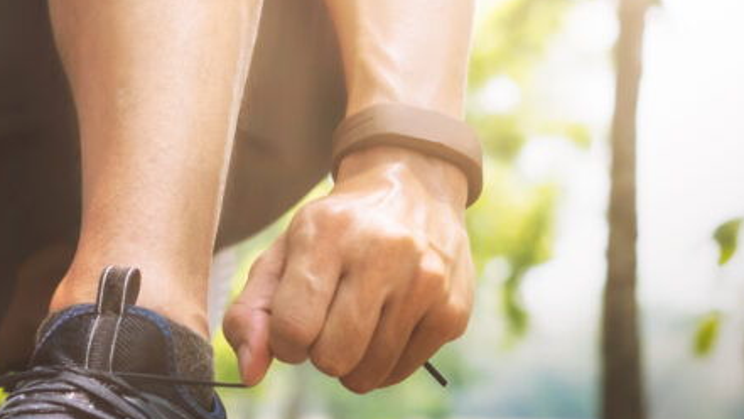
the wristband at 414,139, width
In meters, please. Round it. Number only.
0.02
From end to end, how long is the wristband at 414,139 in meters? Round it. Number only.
0.07
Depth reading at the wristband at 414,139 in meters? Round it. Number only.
0.98
